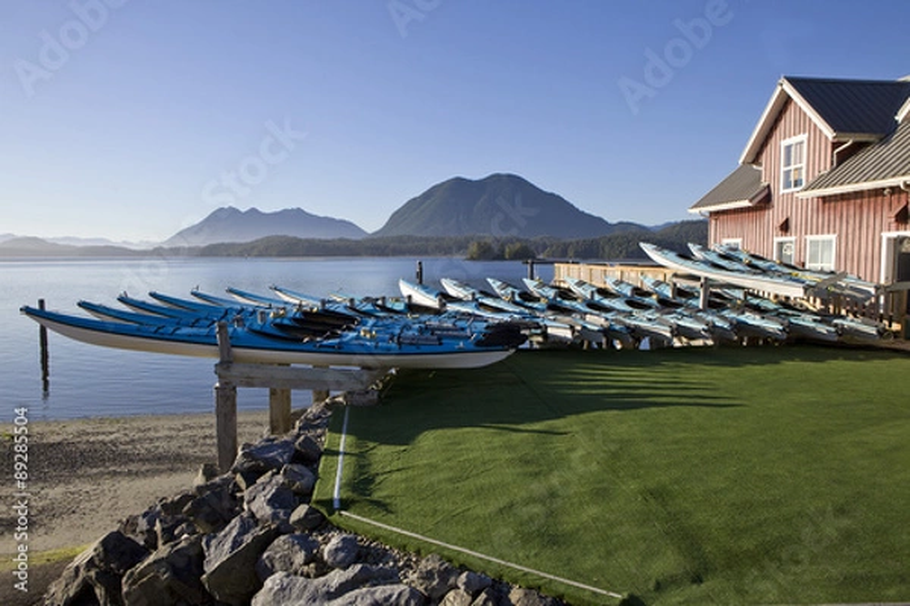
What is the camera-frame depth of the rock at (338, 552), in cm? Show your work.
Edge pixels: (322, 550), (359, 550)
Physical size across the view ≈ 32.7 cm
Size in the image = 359 − 322 = 37 px
Focal length ≈ 640 px
Depth = focal length × physical size ÷ size in the image = 640 × 32.7 ÷ 37 = 565.6 cm
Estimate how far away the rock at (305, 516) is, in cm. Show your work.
Edge pixels: (288, 519), (325, 519)
Physical size across the view ≈ 36.2 cm
Size in the image = 325 − 288 = 37 px
Depth = focal length × physical size ÷ size in the image = 640 × 36.2 ÷ 37 = 626.2 cm
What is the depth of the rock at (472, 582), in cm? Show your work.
Edge pixels: (456, 582), (493, 582)
Physical size across the view ≈ 28.3 cm
Size in the image = 493 − 456 = 37 px
Depth = focal length × physical size ÷ size in the image = 640 × 28.3 ÷ 37 = 489.5 cm
